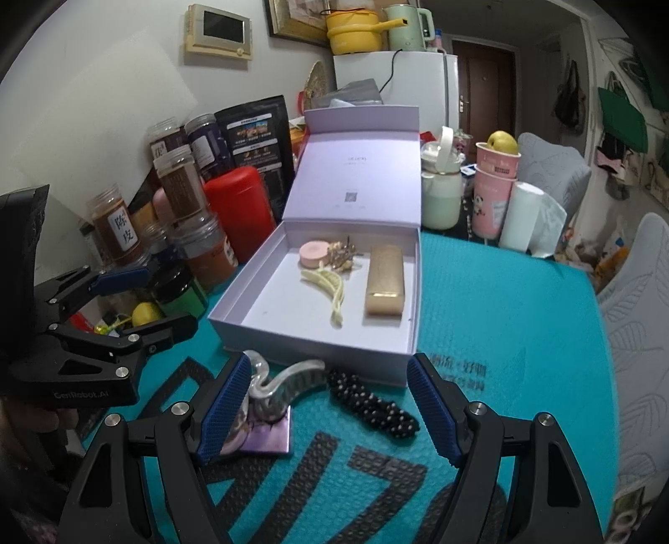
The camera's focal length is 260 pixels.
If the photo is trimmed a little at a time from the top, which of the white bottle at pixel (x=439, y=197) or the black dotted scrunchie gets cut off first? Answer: the white bottle
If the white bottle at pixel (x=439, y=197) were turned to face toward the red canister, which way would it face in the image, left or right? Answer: left
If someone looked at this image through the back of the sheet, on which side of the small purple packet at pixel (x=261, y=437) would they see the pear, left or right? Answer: left
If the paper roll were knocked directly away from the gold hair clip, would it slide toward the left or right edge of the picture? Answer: right
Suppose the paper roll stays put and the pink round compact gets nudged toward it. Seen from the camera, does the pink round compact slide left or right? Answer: right
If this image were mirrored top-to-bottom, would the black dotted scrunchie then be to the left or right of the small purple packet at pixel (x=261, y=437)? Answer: right
